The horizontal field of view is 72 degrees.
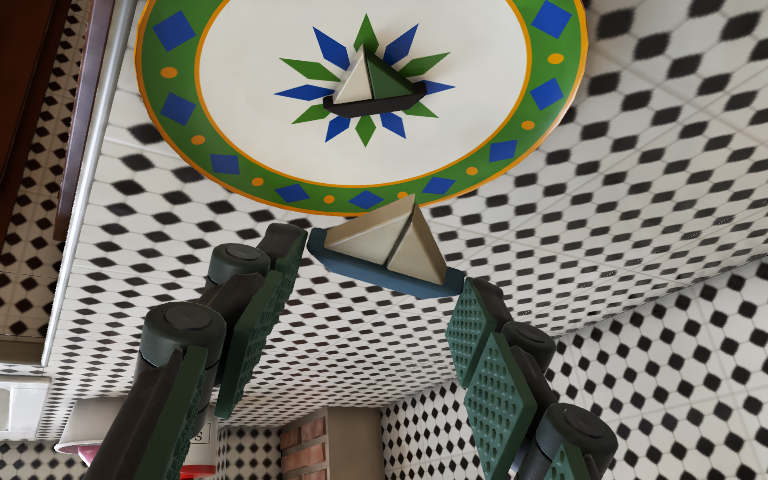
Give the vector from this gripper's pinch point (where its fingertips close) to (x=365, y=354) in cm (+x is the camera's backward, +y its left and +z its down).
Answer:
(-65.0, 2.6, 15.4)

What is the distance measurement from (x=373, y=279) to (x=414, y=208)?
0.120 feet

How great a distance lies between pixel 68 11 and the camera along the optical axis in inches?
39.58

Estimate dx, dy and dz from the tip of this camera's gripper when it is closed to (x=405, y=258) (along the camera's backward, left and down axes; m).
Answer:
(-0.003, -0.009, -0.016)

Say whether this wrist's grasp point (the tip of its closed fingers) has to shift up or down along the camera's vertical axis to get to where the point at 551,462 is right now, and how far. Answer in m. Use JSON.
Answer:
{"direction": "down", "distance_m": 0.025}

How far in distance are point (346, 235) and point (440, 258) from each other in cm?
3.3

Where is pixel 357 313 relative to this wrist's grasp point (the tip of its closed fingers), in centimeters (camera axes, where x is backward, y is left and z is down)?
(-48.7, 3.1, 6.8)

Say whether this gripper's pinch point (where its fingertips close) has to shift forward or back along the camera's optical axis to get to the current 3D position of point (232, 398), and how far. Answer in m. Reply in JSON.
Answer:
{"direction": "back", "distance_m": 0.051}

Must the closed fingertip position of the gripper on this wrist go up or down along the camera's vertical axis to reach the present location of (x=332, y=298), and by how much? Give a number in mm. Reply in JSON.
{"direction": "down", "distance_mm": 44}

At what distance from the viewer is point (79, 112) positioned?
21.14 inches

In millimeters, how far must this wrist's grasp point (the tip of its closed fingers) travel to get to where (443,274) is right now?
28

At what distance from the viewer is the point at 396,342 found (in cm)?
77.7

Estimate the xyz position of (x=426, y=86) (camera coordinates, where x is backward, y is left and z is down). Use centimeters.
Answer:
(-30.7, -2.4, -8.8)

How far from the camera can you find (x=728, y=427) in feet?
1.980

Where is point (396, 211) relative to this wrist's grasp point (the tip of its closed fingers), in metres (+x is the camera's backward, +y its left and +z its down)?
(0.011, -0.006, -0.031)

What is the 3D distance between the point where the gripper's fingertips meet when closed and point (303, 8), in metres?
0.161

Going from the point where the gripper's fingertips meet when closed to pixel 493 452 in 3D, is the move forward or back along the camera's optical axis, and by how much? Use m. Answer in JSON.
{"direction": "back", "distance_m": 0.044}

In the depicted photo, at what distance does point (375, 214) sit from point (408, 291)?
0.035 meters

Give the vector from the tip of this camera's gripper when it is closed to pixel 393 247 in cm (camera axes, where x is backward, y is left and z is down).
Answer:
(-0.8, -0.5, -2.0)

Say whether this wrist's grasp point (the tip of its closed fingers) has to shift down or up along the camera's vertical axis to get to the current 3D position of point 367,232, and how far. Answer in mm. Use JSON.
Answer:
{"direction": "up", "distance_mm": 24}
